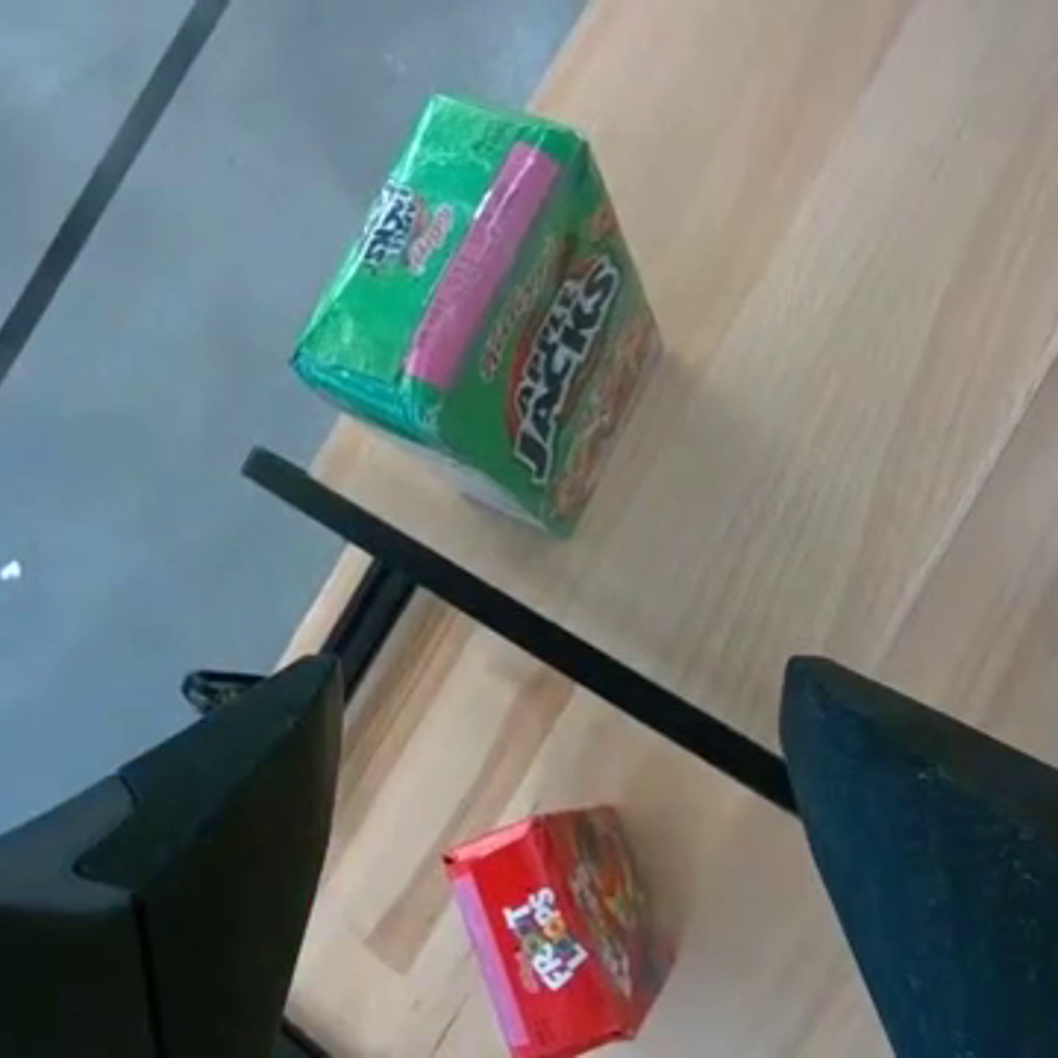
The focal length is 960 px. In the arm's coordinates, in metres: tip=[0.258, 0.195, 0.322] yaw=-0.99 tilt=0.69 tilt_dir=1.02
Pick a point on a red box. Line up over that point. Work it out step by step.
Red box: pixel (551, 927)
Spot straight below the gripper: (724, 754)
Error right in the image ~ -0.065 m
Error up in the image ~ -0.051 m
Image right, in the arm's axes = (cos(yaw), sin(yaw)) = (cos(-0.99), sin(-0.99)) = (0.549, -0.836)
Image up, in the arm's axes = (-sin(yaw), cos(yaw)) = (0.836, 0.549)
Move = error right * image right + error up * image up = -0.065 * (0.549, -0.836) + (-0.051) * (0.836, 0.549) = (-0.078, 0.026) m
Target = tip + move = (0.258, 0.195) + (-0.078, 0.026) = (0.180, 0.221) m
Distance to move = sqrt((-0.078)**2 + 0.026**2) = 0.082 m
Lined up before the move (within 0.02 m)? 0.082 >= 0.02, so no
